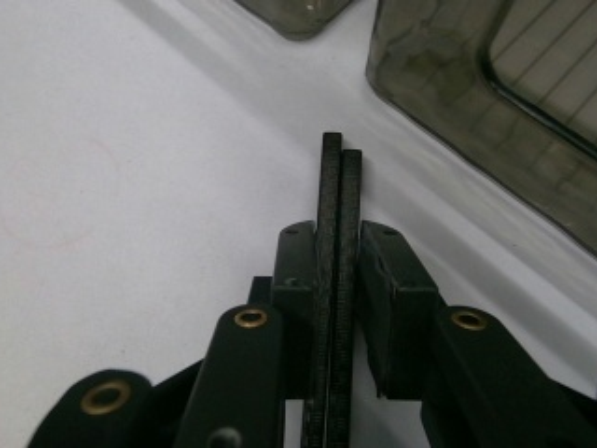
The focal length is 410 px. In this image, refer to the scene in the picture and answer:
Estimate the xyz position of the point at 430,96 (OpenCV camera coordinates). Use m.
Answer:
(0.037, -0.036, 0.114)

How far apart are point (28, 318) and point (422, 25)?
0.132 metres

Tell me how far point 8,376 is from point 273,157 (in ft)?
0.316

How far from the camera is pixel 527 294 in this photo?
11.1 cm

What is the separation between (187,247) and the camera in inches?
4.68

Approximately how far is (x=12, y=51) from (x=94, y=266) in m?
0.094

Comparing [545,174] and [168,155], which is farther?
[168,155]

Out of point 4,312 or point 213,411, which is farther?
point 4,312

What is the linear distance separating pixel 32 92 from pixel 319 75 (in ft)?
0.332

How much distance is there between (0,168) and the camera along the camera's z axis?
0.428ft

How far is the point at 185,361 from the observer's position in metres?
0.108

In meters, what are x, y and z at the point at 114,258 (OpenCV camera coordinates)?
(-0.054, 0.010, 0.118)

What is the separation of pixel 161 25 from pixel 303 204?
9.1cm

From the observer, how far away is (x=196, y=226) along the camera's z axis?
12.1 cm

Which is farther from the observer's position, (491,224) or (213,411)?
(491,224)

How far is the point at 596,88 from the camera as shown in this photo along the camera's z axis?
13.1cm

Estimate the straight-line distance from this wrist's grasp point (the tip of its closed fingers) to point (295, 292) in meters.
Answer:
0.042

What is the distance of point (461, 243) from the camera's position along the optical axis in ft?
0.383

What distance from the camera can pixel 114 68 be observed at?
0.470 ft

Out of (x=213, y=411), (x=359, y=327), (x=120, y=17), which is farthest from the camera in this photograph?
(x=120, y=17)

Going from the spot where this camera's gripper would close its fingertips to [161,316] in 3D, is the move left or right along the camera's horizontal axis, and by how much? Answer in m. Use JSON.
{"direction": "left", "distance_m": 0.046}

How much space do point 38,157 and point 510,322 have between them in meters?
0.152

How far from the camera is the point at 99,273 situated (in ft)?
0.384

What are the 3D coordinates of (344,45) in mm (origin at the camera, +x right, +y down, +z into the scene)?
(16, -63, 143)

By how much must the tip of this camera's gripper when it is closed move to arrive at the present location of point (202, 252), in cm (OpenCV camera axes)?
(-3.6, 0.0, 0.6)

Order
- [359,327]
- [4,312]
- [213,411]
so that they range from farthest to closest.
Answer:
[4,312]
[359,327]
[213,411]

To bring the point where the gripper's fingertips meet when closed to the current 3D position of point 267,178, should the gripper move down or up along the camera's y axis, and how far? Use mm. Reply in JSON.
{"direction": "up", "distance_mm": 23}
